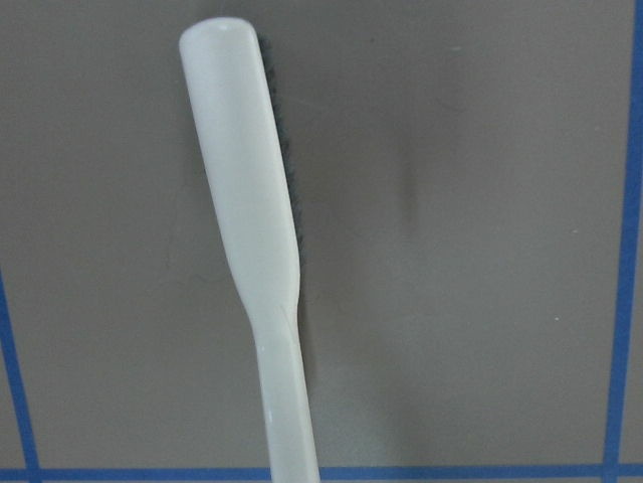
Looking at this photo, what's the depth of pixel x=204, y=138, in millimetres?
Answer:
252 mm.
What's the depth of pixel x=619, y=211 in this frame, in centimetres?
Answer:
27.9 cm.
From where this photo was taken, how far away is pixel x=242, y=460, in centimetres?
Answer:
32.8 cm.
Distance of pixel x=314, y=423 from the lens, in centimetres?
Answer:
31.9 cm.
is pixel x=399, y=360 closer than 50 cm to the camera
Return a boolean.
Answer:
True
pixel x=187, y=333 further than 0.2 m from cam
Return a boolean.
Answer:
True
